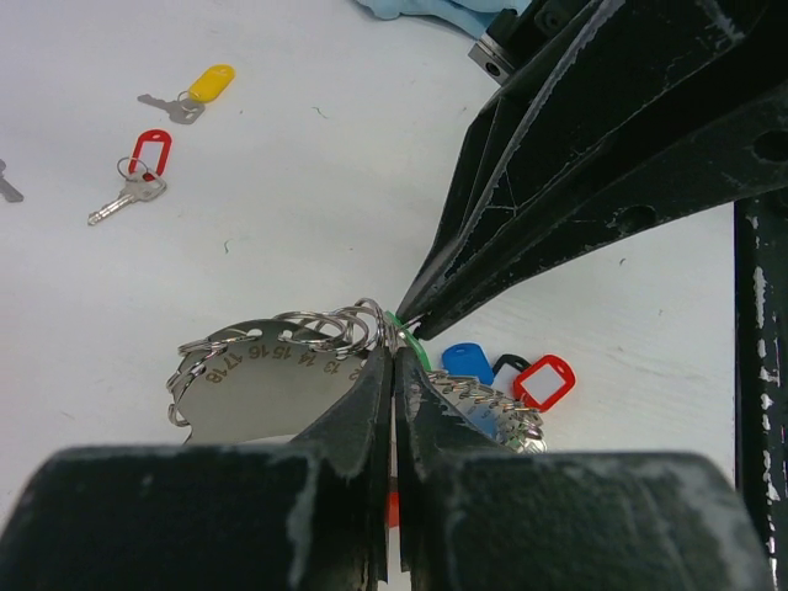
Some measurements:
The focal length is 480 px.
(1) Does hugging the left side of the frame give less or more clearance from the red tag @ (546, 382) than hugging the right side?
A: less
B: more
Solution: B: more
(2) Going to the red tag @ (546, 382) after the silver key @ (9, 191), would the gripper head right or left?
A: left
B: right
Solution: B: right
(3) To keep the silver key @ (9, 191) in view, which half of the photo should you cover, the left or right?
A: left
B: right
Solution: B: right
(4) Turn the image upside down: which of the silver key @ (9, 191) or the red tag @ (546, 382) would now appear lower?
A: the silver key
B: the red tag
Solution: A: the silver key
